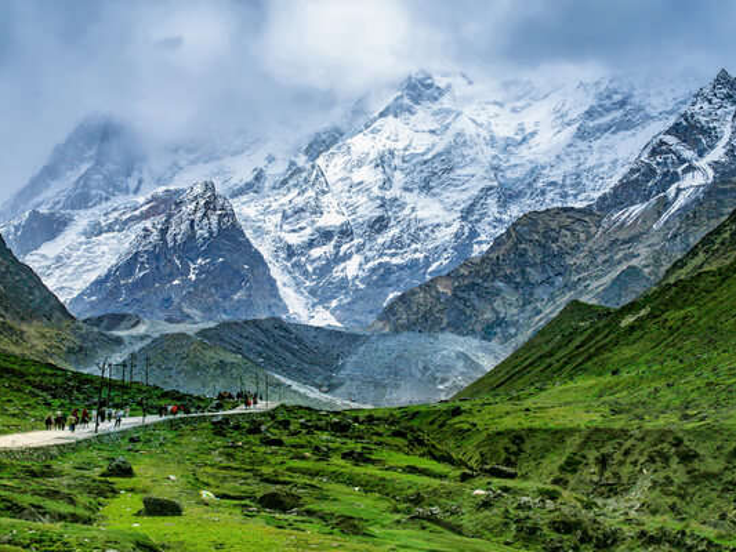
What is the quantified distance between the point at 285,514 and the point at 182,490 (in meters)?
8.29

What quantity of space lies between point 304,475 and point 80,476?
22.3 m

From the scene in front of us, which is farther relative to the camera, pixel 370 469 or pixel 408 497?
pixel 370 469

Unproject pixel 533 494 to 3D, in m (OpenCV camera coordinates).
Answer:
(13.10, 17.31, 65.13)

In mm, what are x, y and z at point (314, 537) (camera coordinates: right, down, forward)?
(-2653, 12895, 40636)

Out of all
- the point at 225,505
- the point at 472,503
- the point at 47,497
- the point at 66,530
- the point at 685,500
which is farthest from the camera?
the point at 685,500

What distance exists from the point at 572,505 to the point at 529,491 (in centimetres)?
444

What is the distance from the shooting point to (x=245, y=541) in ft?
119

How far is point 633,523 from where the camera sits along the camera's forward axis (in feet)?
192

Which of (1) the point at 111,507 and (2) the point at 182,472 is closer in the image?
(1) the point at 111,507

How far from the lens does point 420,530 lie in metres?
50.5

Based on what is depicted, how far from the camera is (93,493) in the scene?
165 ft

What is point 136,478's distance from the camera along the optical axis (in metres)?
60.5

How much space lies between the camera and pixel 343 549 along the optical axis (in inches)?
1462

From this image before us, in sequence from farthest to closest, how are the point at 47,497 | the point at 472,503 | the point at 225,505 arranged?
the point at 472,503 → the point at 225,505 → the point at 47,497

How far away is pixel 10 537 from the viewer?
97.8 feet

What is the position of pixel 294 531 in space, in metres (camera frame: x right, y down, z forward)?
(-3.71, 12.99, 41.83)

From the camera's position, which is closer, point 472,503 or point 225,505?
point 225,505

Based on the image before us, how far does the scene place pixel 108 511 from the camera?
44.9m

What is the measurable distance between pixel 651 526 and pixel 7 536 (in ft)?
144

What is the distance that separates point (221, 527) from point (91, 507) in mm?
9274

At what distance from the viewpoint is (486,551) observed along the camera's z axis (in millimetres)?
45097

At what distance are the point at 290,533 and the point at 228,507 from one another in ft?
36.1
